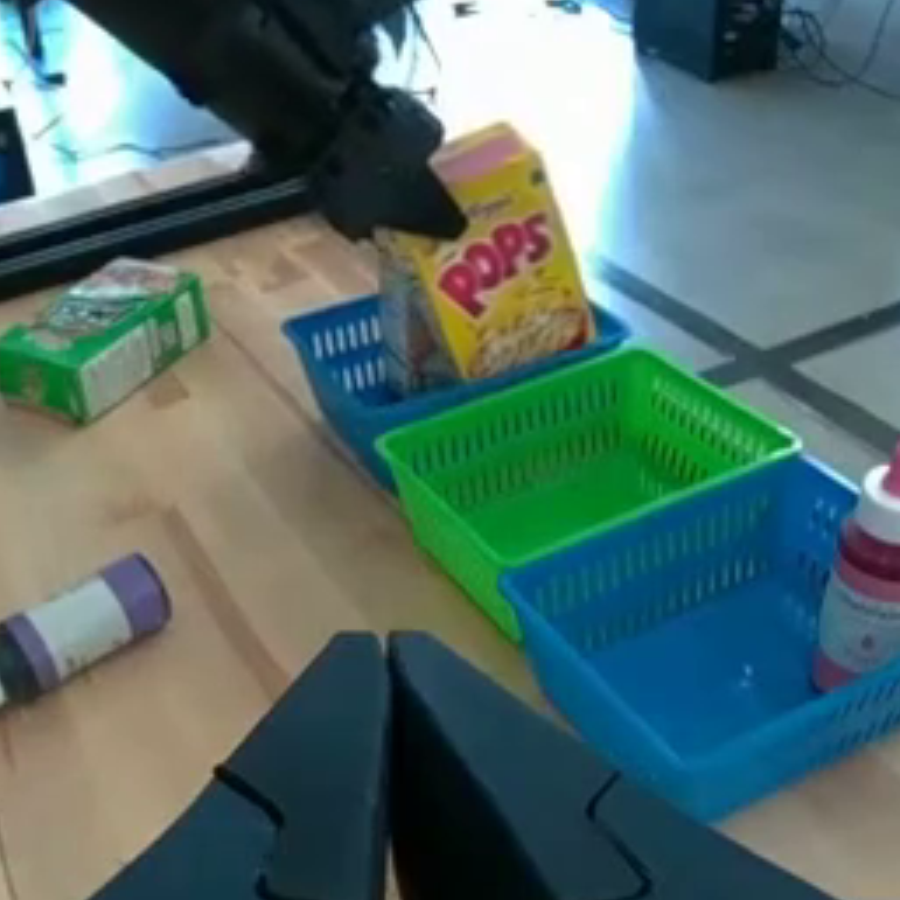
Q1. The box at (117,327) or the red-capped bottle: which one is farther away from the camera?
A1. box

Q2. How long is the box at (117,327), in inches? Leave out the unit.
A2. 5.4

Q3. Report the point-to-point distance between the box at (117,327) and the red-capped bottle at (887,569). I need it in inches. Leave out the unit.
A3. 17.2

